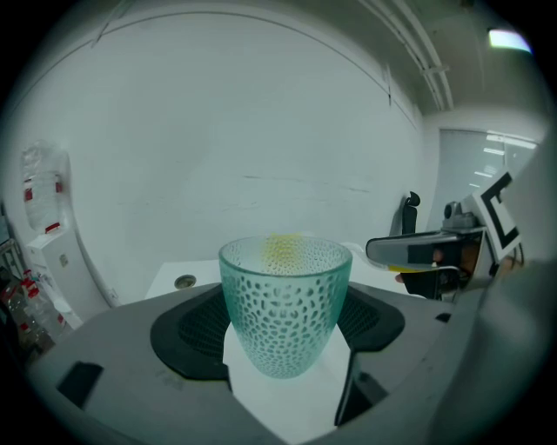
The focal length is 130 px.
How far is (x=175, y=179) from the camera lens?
0.470 m

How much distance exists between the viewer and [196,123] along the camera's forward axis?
43.2cm

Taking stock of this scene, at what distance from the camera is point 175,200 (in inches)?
19.45

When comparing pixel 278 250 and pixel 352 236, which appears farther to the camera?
pixel 352 236

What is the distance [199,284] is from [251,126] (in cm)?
65.9

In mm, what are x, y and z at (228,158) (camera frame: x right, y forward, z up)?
(-237, 533, 277)

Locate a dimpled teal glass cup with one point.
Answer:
(285,303)

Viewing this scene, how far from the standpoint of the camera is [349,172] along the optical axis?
812 millimetres

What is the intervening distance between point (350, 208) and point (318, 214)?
0.967 feet

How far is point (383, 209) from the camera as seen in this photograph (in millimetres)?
1116

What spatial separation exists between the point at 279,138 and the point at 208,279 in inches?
26.22

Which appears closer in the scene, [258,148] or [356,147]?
[258,148]

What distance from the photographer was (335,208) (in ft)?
2.779

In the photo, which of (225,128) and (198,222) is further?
(198,222)

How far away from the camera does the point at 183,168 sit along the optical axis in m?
0.470

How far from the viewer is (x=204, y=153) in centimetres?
48.7

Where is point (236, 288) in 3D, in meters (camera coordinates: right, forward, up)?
(-0.021, 0.055, -0.032)

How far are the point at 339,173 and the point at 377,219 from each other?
27.64 inches
